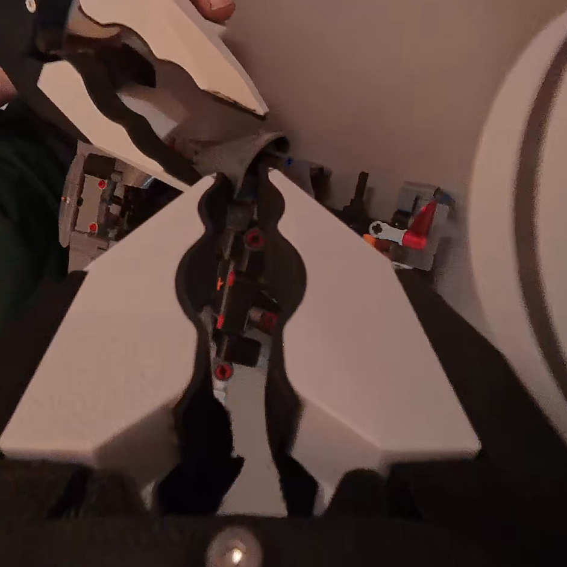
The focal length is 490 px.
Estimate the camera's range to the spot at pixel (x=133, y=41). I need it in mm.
278 millimeters

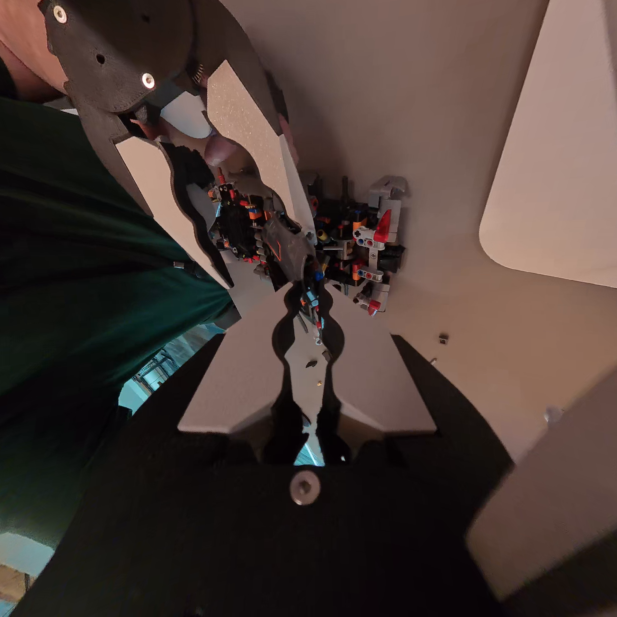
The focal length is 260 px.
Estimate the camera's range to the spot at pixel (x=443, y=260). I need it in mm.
216 millimeters

